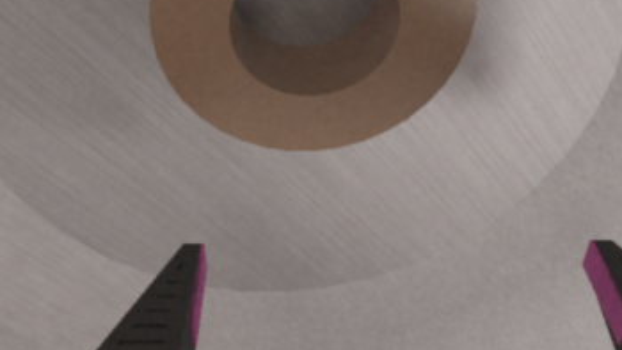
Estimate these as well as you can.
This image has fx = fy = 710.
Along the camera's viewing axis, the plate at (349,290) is 8.4 inches out.
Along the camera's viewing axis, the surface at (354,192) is 7.4 inches out.
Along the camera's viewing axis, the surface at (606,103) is 6.9 inches out.
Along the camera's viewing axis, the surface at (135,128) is 6.6 inches out.
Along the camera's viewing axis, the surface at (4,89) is 6.1 inches out.
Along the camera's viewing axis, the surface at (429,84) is 5.6 inches out.
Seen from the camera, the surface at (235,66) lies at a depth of 5.3 inches.
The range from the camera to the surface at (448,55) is 5.5 inches.
